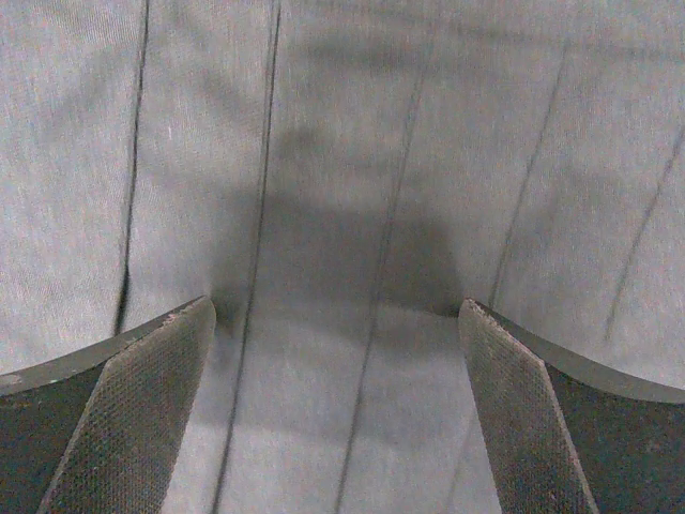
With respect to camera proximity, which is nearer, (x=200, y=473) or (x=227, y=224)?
(x=227, y=224)

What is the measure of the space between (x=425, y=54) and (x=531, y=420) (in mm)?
99

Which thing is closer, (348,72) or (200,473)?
(348,72)

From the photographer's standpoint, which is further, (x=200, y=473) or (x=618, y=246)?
(x=200, y=473)

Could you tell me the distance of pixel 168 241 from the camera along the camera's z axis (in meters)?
0.140

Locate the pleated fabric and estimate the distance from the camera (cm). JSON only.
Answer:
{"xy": [343, 161], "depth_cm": 13.1}

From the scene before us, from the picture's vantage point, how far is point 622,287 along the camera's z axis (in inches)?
5.89

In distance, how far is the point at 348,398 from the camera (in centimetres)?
16.6

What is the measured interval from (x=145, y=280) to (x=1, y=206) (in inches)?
1.95

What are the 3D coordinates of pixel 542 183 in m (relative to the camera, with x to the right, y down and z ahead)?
(0.061, -0.023, 0.135)

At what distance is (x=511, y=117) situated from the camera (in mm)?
127

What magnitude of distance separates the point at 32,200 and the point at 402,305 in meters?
0.128

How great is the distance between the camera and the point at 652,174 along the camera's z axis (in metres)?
0.134

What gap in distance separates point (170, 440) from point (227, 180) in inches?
3.05

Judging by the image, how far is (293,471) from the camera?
0.182 metres

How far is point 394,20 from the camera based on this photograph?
0.381 ft

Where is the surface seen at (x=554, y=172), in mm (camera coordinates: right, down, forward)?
(65, -26, 134)

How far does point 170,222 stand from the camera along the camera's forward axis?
137 millimetres
